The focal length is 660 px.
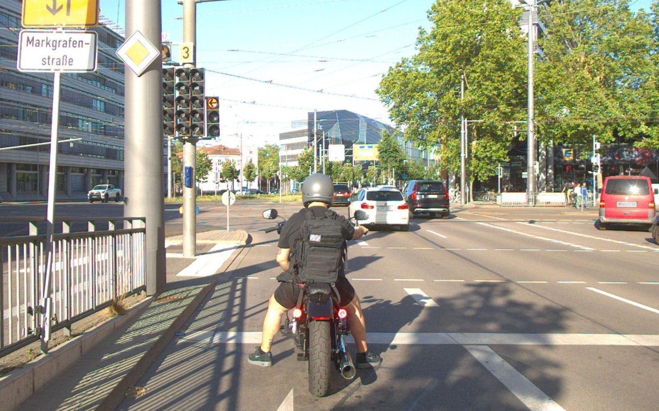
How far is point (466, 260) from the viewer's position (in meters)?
14.4

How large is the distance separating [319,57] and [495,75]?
4184cm

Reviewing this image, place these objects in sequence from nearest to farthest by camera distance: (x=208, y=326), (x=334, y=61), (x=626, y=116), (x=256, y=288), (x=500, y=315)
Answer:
(x=208, y=326) → (x=500, y=315) → (x=256, y=288) → (x=334, y=61) → (x=626, y=116)

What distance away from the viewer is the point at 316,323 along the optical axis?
15.8 ft

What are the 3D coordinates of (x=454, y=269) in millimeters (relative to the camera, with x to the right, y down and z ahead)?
(2344, 1151, 12597)

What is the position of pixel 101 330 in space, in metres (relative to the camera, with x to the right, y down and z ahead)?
(-1.94, 1.01, 5.63)

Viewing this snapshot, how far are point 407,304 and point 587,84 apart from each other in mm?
56581

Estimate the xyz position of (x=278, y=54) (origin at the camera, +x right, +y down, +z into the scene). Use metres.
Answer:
(-1.71, -4.78, 21.89)

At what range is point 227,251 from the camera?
15.1m

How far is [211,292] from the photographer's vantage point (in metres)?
9.43

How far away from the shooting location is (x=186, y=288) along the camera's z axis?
8984mm

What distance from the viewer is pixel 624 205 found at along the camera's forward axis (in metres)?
24.2

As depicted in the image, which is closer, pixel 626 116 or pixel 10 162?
pixel 626 116

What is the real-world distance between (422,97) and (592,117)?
1534cm

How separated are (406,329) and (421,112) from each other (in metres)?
57.3

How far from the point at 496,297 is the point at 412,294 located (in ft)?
3.87

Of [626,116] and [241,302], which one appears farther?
[626,116]

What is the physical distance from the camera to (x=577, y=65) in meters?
62.7

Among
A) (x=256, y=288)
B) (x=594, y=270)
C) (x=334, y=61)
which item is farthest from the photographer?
(x=334, y=61)

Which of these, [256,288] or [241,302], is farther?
[256,288]

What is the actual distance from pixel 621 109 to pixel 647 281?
186 feet

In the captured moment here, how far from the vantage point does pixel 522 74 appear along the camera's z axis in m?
60.5

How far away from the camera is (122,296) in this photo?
6.97m
